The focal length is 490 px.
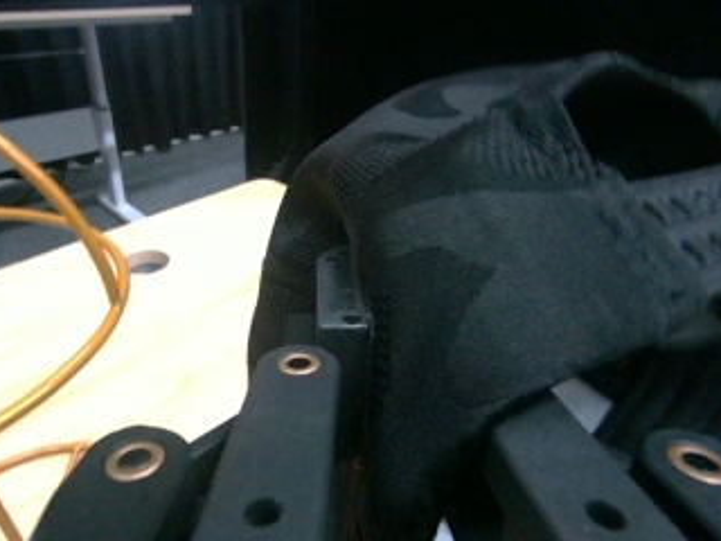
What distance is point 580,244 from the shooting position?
0.07 m

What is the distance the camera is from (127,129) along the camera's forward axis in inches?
86.82

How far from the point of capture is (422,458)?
0.230 ft

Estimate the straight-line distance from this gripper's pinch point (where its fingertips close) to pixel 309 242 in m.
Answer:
0.02

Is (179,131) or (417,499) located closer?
(417,499)

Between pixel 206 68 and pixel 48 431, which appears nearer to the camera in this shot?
pixel 48 431

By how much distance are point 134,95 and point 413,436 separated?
2.46 meters

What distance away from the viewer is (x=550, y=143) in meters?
0.08

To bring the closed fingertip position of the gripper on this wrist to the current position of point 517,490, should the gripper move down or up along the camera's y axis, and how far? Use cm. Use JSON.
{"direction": "down", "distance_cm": 1.7}

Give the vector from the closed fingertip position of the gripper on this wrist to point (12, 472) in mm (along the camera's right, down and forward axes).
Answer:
(-219, 119, 174)

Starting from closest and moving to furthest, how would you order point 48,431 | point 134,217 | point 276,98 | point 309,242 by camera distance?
point 309,242 → point 48,431 → point 276,98 → point 134,217

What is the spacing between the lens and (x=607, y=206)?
0.252 feet

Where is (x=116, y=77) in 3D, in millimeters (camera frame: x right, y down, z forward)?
(-1070, -844, 2049)

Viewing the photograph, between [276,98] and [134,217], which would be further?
[134,217]

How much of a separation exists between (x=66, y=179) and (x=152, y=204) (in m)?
0.43

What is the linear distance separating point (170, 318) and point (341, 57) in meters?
1.33

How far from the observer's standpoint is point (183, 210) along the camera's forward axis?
0.61 meters

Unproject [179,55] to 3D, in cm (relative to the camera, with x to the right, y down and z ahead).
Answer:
(-85.1, -100.9, 222.1)

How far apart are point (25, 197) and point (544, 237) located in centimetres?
221.9

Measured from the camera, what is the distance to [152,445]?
2.32 inches

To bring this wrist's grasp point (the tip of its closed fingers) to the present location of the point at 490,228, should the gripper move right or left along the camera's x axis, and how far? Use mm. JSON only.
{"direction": "right", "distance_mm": 19}

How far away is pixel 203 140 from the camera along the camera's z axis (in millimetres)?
2597

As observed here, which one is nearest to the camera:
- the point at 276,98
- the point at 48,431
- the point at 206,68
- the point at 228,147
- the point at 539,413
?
the point at 539,413

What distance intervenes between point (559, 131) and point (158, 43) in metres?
2.46

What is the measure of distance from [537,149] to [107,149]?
189.6cm

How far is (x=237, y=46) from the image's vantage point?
2446 millimetres

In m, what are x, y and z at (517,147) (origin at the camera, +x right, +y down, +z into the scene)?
(0.024, -0.019, 0.078)
